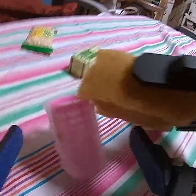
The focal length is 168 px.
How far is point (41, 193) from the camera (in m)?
0.121
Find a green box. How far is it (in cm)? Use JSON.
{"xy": [83, 64], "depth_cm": 25.5}
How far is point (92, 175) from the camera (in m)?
0.142
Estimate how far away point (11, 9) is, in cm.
49.1
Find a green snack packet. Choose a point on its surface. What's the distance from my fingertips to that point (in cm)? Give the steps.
Where the fingertips would meet: at (75, 124), depth: about 13.1 cm
Green snack packet: at (39, 39), depth: about 31.2 cm
Forward = object depth - fingertip depth = 31.2 - 13.1 = 18.1 cm
Right of the fingertips: about -6.9 cm
Down from the fingertips: about -11.6 cm
Straight-line distance = sqrt(forward^2 + right^2 + down^2) = sqrt(18.1^2 + (-6.9)^2 + (-11.6)^2) = 22.6 cm
